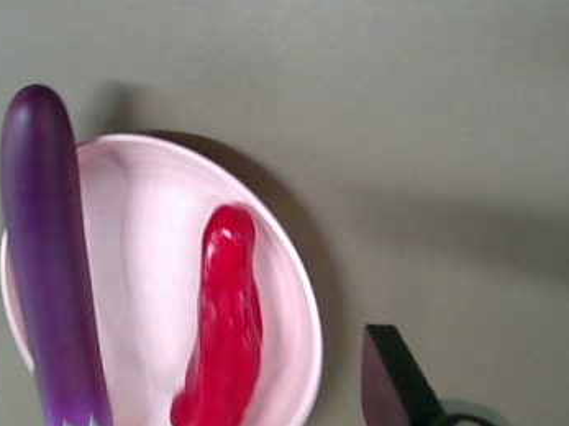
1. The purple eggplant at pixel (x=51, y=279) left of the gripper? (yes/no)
yes
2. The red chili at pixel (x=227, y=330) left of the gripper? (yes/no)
no
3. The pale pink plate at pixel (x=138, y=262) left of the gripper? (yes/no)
yes
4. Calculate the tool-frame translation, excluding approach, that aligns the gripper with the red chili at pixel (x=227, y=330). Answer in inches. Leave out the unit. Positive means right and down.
(0.6, 2.1)
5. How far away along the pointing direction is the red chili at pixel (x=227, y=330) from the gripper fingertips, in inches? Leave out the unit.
5.7
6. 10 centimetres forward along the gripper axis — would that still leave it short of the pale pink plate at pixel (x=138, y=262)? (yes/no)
yes
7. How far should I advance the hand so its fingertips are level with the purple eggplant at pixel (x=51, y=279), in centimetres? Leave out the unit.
15.1
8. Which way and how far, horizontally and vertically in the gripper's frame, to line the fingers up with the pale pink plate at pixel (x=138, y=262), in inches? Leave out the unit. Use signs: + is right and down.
(-1.4, 1.4)
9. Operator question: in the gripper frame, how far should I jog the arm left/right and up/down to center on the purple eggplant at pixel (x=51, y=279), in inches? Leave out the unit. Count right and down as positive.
(-2.9, 1.2)
